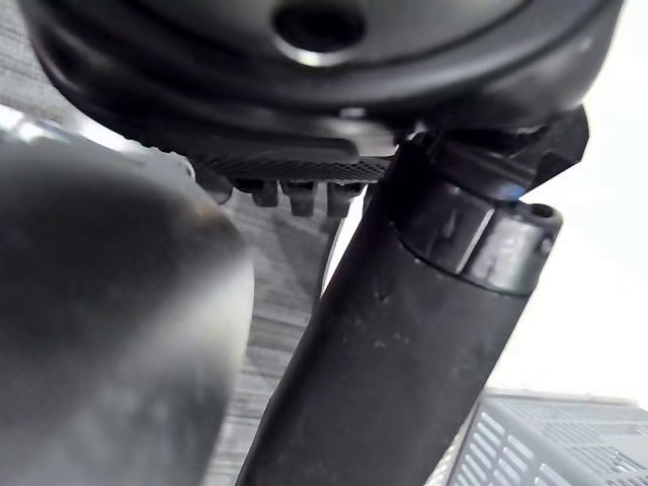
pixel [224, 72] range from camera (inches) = 1.8
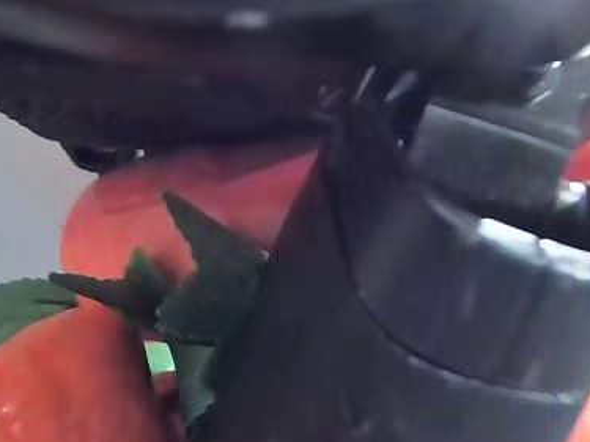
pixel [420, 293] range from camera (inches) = 1.9
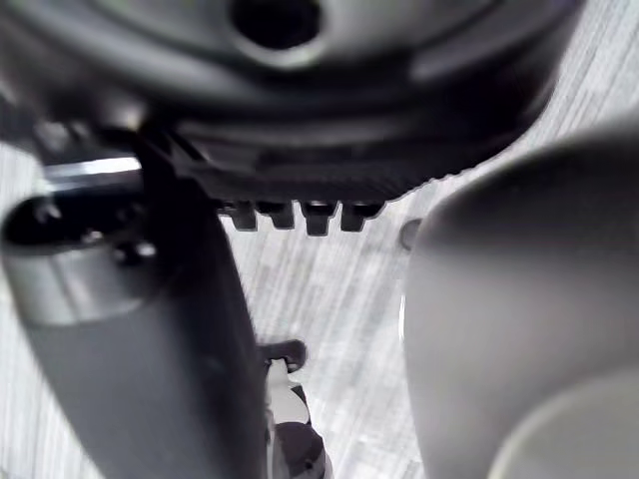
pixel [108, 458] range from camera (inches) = 2.5
